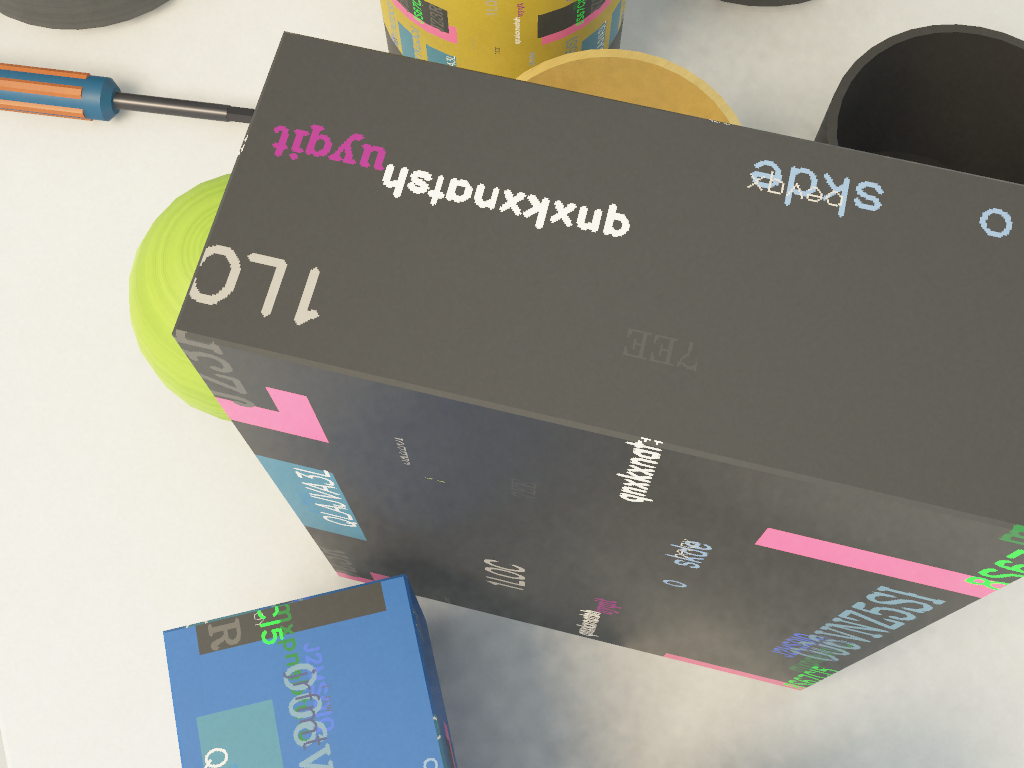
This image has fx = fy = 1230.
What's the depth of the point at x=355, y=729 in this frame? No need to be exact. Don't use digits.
Three hundred fourteen millimetres.
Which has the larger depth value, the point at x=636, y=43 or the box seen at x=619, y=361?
The point at x=636, y=43.
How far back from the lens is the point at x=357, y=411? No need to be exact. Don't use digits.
Two hundred twenty-five millimetres.
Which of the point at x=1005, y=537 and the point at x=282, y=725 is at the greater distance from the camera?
The point at x=282, y=725.
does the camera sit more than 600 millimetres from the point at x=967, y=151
No.
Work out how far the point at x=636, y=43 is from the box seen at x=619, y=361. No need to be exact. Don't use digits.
Three hundred two millimetres.
